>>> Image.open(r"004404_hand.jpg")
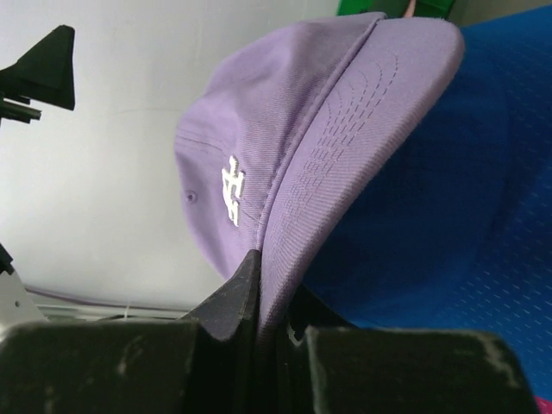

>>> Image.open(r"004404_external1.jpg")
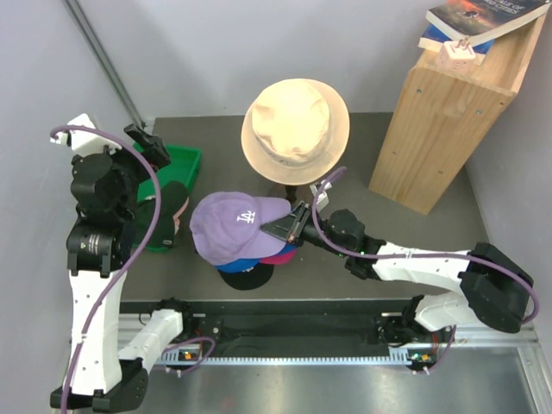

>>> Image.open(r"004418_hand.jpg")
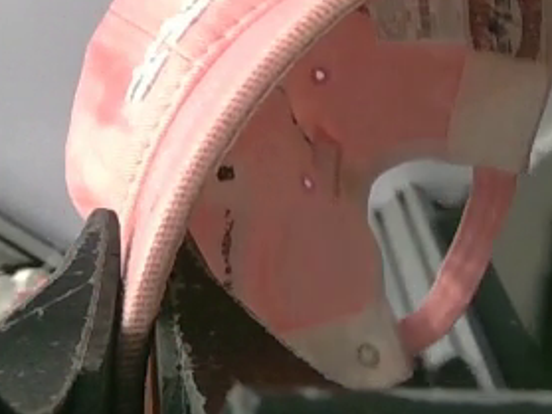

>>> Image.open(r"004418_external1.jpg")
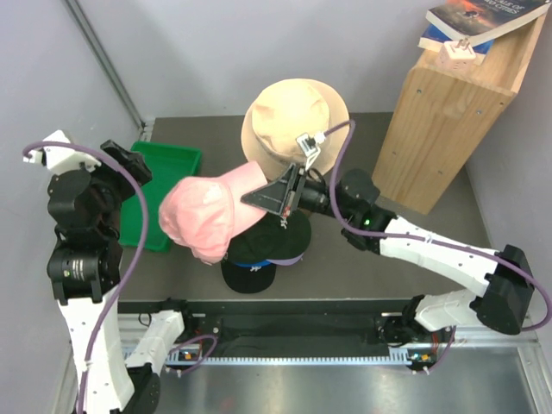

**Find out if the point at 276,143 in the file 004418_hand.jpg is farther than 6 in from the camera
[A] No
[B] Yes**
B

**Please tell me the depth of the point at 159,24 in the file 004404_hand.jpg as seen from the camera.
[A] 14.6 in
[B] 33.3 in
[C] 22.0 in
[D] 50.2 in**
C

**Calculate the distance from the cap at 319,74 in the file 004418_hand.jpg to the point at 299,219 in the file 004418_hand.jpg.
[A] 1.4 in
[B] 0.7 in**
A

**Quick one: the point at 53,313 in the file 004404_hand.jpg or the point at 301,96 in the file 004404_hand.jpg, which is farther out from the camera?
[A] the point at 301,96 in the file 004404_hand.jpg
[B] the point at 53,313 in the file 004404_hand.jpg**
B

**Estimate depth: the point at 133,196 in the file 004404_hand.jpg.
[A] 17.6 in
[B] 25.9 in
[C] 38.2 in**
B

